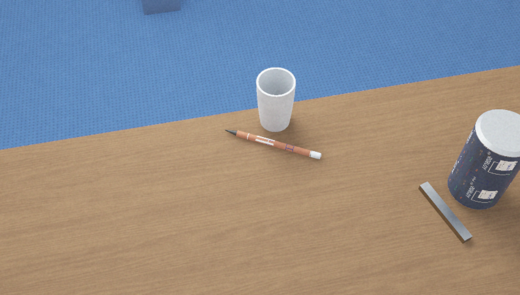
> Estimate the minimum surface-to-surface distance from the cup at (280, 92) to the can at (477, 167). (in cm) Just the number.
22
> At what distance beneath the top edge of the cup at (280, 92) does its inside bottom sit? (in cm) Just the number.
7
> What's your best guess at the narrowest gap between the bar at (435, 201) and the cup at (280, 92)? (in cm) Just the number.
19
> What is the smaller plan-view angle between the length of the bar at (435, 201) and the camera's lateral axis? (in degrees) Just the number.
63
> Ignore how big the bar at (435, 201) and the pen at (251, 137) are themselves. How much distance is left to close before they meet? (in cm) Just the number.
13
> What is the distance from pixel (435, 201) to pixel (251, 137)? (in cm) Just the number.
25
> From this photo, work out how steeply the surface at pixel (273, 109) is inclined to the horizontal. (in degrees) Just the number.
87
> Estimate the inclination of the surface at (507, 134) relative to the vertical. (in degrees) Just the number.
90
